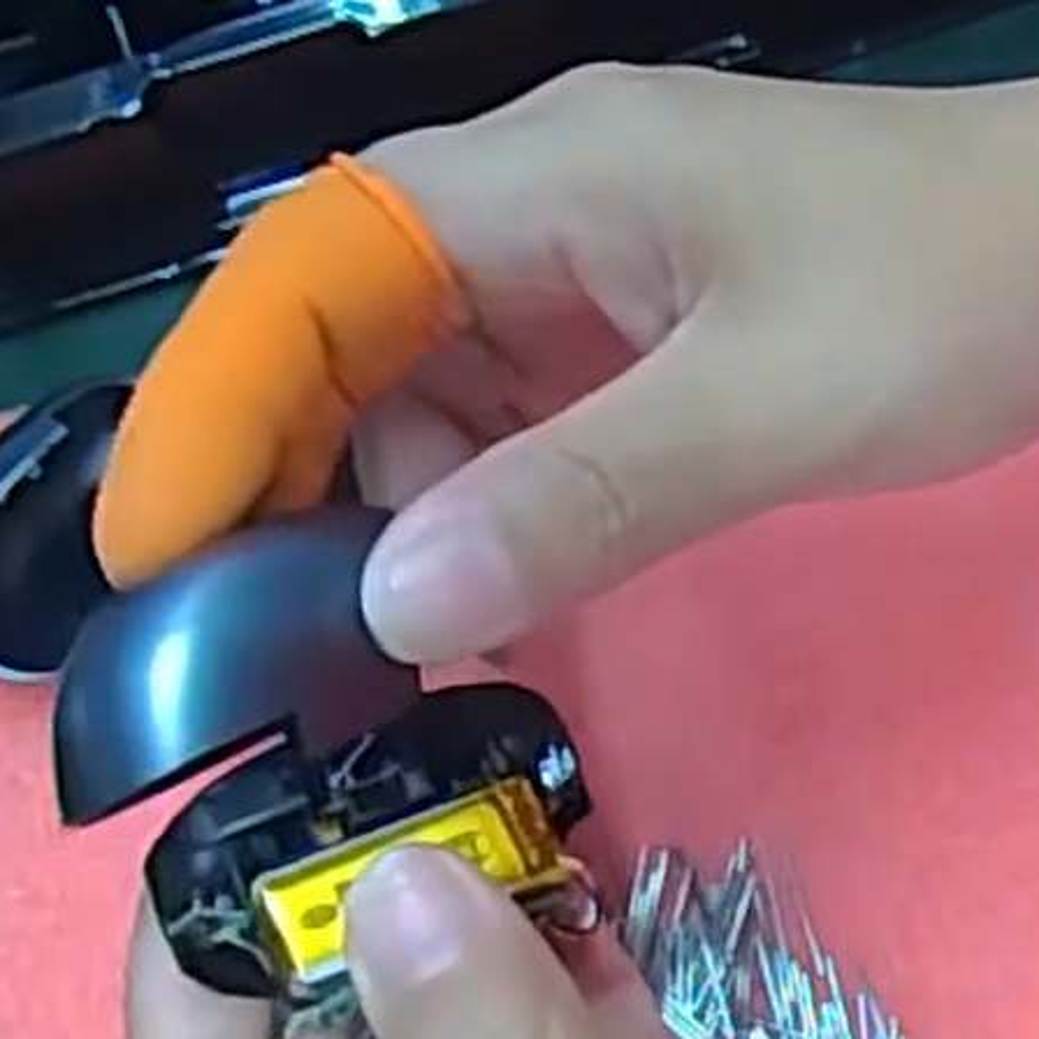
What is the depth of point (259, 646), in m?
0.207
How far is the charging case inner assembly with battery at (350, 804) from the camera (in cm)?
22.3
